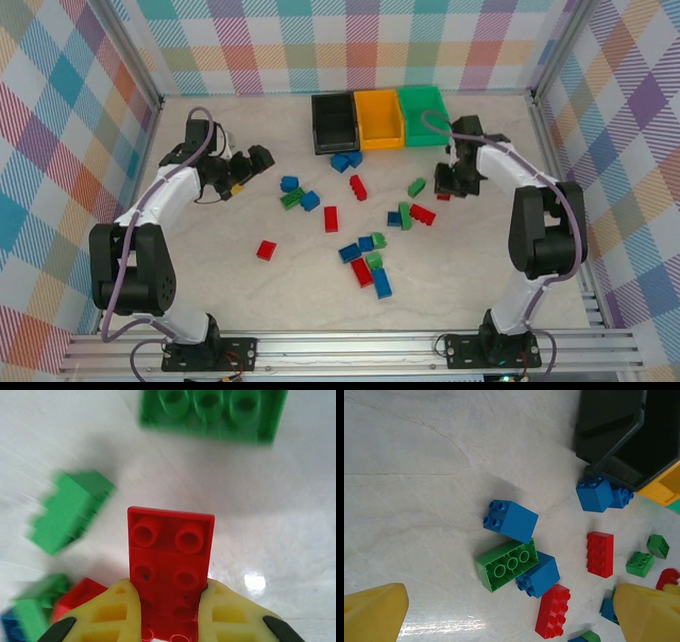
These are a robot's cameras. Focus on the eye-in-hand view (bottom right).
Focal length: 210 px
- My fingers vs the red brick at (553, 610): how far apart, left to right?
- 5.7 cm to the right
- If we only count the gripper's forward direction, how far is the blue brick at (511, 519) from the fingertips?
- 10.3 cm
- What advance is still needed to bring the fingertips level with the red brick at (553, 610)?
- 11.4 cm
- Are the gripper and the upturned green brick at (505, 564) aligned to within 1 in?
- no
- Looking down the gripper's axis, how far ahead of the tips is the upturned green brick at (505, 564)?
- 9.8 cm
